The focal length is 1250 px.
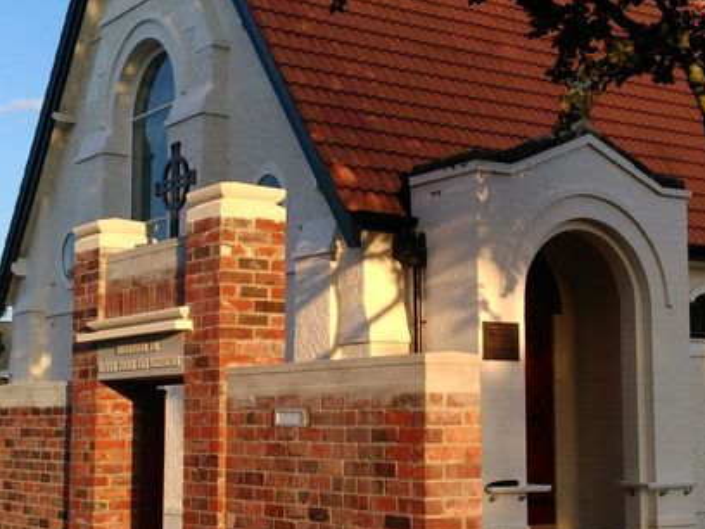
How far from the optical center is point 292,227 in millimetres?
13917

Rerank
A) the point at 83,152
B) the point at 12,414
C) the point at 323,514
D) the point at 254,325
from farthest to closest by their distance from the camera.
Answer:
the point at 83,152, the point at 12,414, the point at 254,325, the point at 323,514

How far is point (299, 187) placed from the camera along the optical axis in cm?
1379

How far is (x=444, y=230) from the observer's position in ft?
41.9

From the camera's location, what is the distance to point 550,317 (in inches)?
594

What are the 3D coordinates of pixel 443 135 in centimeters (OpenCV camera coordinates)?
(103, -146, 1425)

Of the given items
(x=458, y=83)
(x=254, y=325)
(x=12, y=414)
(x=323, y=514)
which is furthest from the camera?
(x=458, y=83)

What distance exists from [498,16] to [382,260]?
5.48 m

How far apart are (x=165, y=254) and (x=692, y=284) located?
8390mm

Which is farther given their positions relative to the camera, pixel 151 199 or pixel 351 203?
pixel 151 199

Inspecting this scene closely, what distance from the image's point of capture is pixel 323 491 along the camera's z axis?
6.92m

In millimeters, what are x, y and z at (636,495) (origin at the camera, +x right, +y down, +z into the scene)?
(3094, 2511, 13467)

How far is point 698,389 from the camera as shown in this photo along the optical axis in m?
15.3

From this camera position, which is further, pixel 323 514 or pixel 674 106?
pixel 674 106

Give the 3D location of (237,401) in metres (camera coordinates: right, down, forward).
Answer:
(-0.72, 0.86, 7.88)

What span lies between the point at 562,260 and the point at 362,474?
355 inches

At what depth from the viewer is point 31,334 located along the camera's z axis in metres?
19.1

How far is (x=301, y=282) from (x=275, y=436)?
20.2ft

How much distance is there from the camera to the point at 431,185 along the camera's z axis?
12921 millimetres

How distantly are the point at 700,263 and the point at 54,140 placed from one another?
975 centimetres

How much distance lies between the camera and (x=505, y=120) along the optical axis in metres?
15.0

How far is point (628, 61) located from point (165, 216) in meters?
9.36

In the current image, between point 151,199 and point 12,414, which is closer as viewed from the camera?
point 12,414
